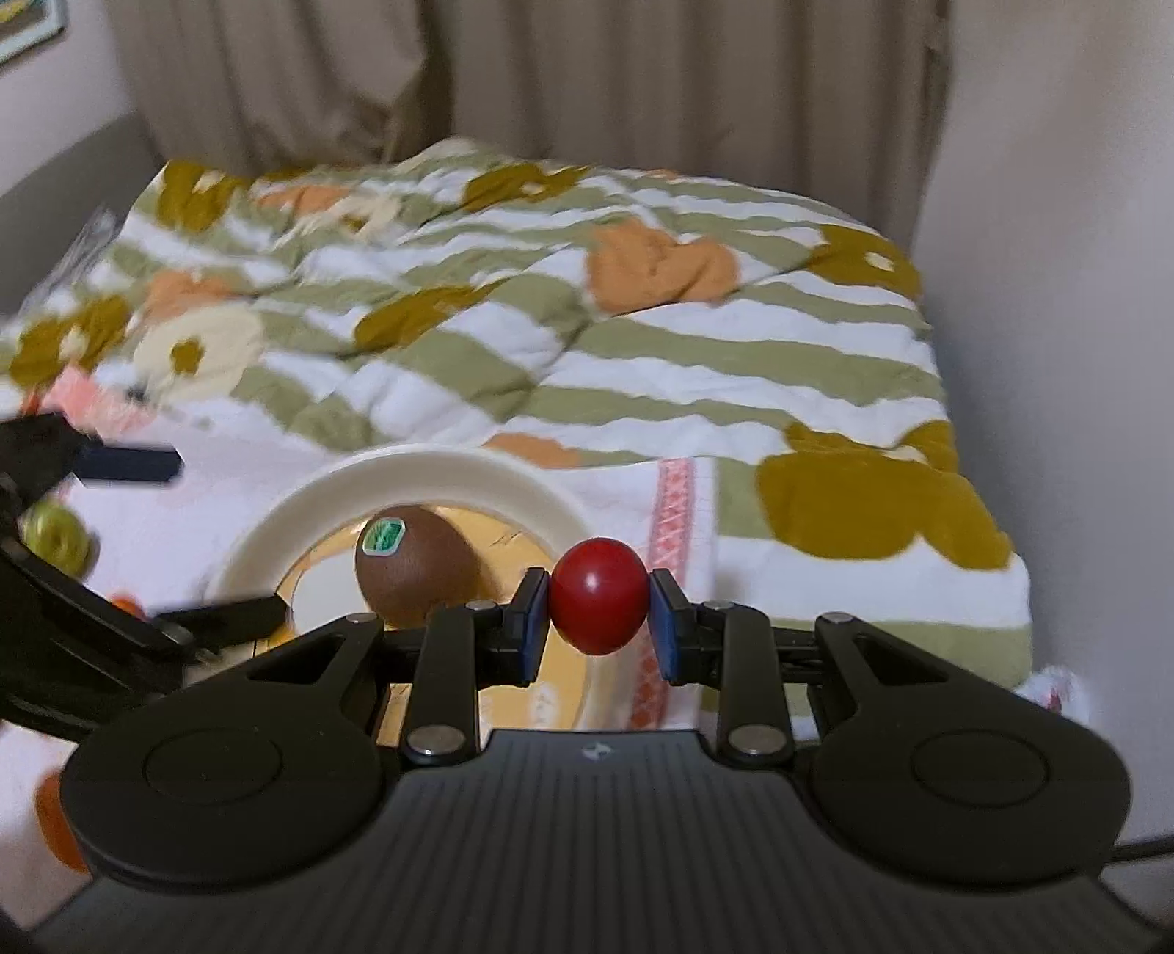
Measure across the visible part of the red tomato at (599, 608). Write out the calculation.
Actual size ≈ 3.0 cm
Edge pixels: (599, 538), (599, 654)
Apparent size = 654 - 538 = 116 px
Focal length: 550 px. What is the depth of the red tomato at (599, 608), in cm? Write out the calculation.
Depth = focal length × actual size / apparent size = 550 × 3.0 / 116 = 14.2 cm
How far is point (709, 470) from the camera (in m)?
0.30
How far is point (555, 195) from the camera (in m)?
0.94
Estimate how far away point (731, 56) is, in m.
0.91
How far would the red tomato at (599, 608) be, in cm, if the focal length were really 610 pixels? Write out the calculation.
Depth = focal length × actual size / apparent size = 610 × 3.0 / 116 = 15.8 cm
